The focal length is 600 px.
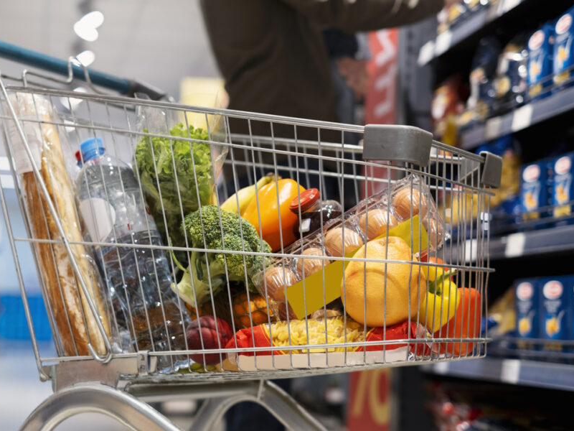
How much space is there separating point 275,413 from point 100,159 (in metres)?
0.59

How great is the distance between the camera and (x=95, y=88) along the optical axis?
1.21m

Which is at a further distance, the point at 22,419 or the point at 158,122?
the point at 22,419

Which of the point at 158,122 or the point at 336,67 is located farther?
the point at 336,67

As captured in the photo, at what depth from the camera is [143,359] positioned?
2.87 ft

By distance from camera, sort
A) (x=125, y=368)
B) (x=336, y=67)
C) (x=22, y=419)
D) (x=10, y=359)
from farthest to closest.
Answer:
(x=10, y=359)
(x=22, y=419)
(x=336, y=67)
(x=125, y=368)

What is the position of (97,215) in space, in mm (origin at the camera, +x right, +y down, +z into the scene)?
(-304, 1, 956)

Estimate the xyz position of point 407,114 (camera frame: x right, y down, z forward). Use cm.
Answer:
(50, -42, 253)

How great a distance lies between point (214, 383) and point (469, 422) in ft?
4.03

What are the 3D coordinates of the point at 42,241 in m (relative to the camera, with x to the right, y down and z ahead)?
(-0.37, 0.04, 0.89)

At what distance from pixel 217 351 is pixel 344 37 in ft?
5.83

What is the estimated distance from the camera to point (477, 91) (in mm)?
2183

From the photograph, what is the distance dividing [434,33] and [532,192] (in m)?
0.93

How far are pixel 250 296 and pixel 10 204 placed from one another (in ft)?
51.5

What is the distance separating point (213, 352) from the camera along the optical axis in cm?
88

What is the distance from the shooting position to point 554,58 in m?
1.81

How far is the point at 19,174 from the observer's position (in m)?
0.96

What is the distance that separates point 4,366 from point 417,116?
7000mm

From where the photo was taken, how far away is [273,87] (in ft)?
6.18

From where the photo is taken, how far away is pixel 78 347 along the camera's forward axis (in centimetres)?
94

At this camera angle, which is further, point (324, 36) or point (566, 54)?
point (324, 36)

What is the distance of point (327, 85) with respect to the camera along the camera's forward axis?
1.98m

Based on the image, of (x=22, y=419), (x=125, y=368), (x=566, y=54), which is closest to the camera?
(x=125, y=368)
